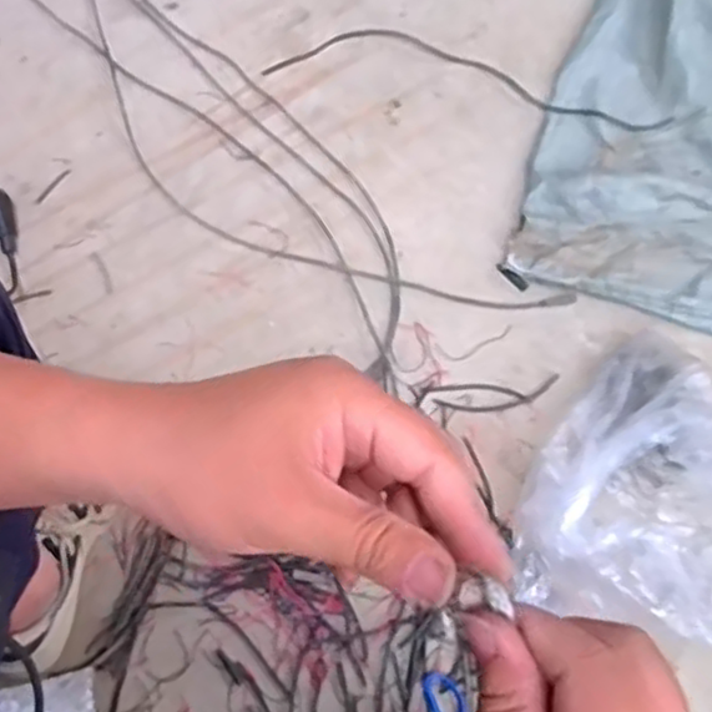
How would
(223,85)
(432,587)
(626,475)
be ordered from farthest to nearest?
(223,85) > (626,475) > (432,587)

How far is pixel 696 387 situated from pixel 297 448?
0.645 m

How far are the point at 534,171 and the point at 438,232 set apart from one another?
12.8cm

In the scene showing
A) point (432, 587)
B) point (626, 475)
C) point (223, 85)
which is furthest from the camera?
point (223, 85)

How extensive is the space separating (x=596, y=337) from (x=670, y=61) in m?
0.347

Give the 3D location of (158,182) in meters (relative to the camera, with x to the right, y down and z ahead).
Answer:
(-0.223, -0.195, 0.896)

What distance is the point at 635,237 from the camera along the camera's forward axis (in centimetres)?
91.9

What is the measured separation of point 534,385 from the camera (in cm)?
86.5

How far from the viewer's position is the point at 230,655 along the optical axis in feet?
2.498

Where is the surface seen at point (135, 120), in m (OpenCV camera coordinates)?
(-0.255, -0.272, 0.915)

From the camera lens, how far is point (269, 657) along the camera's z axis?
0.764 meters

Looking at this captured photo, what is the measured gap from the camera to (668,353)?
85.5cm

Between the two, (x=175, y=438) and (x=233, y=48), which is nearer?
(x=175, y=438)

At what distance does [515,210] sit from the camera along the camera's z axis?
91.4 cm

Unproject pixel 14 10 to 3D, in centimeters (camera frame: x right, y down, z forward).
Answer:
(-42.0, -42.5, 96.2)

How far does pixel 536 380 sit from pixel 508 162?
9.96 inches

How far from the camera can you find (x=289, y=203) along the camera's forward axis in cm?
91.2

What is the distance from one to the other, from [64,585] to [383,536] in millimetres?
531

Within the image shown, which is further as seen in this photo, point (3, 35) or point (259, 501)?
point (3, 35)

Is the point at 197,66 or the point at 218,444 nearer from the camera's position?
the point at 218,444

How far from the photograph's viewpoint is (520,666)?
243 mm

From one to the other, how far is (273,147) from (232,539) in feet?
2.445

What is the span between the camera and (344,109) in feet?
3.108
